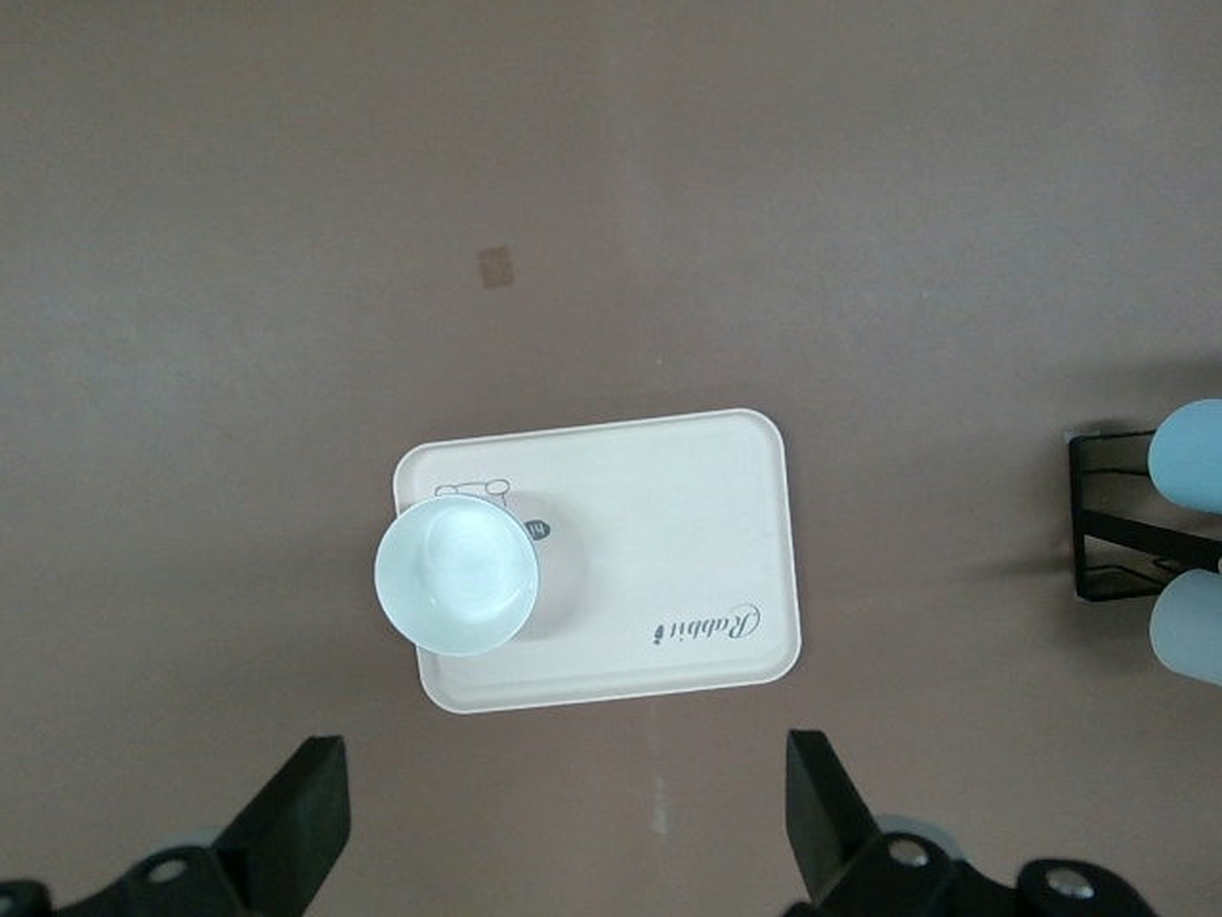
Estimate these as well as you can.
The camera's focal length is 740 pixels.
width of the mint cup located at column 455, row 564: 5 inches
